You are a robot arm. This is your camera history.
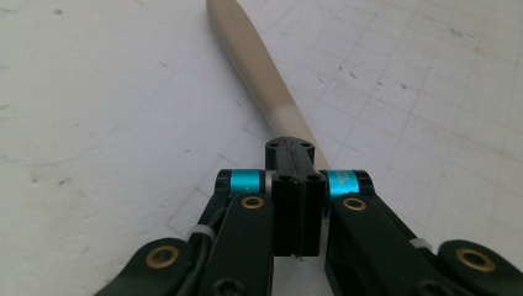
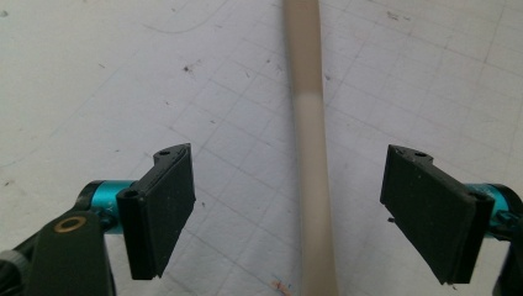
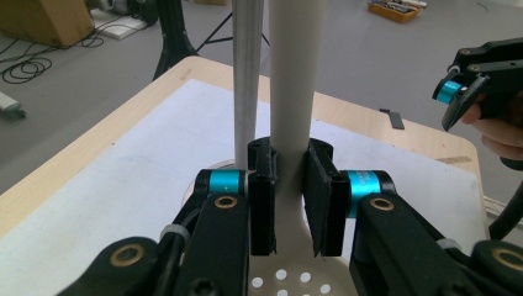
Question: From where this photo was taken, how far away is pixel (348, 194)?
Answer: Its depth is about 7 centimetres.

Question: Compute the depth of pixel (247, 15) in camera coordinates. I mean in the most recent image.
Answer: 15 centimetres.

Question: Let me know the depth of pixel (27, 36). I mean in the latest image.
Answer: Pixel (27, 36) sits about 175 centimetres away.

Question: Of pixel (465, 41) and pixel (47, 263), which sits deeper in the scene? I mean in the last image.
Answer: Pixel (465, 41) is deeper.

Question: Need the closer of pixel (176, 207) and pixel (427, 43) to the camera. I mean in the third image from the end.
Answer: That would be pixel (176, 207).

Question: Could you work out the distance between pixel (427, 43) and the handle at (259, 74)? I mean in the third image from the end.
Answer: About 12 centimetres apart.

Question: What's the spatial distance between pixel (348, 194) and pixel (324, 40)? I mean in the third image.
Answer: Close to 223 centimetres.

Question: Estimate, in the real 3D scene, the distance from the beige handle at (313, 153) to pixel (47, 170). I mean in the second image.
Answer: Roughly 14 centimetres.

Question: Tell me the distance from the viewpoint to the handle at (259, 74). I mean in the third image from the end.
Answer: I'd say 14 centimetres.

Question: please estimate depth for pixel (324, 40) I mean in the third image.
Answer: That's 208 centimetres.

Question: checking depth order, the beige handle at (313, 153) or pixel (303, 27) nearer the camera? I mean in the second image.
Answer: Pretty sure it's the beige handle at (313, 153).

